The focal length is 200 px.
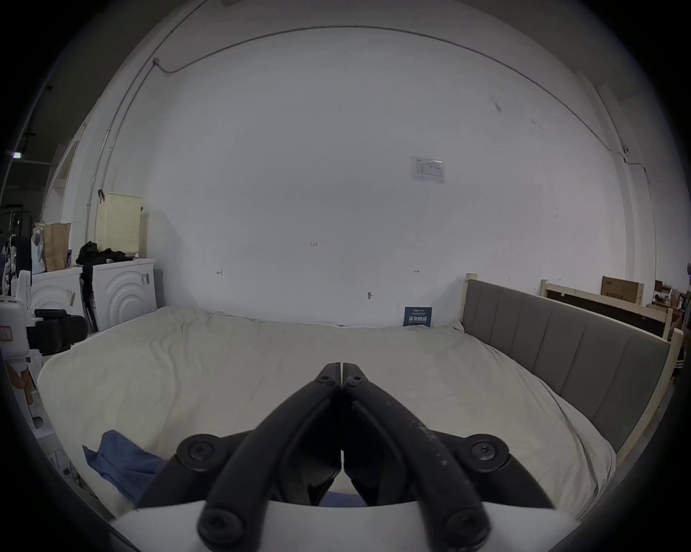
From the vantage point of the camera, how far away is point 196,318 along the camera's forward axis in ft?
3.192

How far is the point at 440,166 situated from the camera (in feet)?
3.557

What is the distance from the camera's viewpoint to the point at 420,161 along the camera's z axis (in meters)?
1.085

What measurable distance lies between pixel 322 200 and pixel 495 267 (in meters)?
1.206

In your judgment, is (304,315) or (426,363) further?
(304,315)

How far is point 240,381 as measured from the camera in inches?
21.14

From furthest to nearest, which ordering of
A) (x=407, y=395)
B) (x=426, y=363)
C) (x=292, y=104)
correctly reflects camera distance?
(x=292, y=104) → (x=426, y=363) → (x=407, y=395)

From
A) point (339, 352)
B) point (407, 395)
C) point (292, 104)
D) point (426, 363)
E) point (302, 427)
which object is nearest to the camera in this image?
point (302, 427)

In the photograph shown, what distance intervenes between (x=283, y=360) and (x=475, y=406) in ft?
2.187

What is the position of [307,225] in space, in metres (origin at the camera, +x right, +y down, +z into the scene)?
(-0.221, -0.299, 1.145)

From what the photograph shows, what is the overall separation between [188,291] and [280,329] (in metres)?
0.846

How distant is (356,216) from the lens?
113.5 cm

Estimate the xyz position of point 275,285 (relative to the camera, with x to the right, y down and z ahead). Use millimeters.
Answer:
(-426, 55, 1184)

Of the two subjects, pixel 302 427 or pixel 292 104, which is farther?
pixel 292 104

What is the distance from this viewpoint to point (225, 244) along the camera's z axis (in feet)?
3.828

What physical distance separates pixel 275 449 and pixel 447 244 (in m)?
1.295

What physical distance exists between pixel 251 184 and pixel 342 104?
0.806 meters

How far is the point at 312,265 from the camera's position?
116.8 cm

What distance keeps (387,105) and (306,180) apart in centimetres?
77.1

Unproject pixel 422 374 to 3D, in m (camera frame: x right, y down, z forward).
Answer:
(0.270, 0.344, 0.636)

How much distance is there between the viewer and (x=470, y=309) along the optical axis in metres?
0.992

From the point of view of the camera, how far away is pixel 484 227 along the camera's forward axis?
44.11 inches
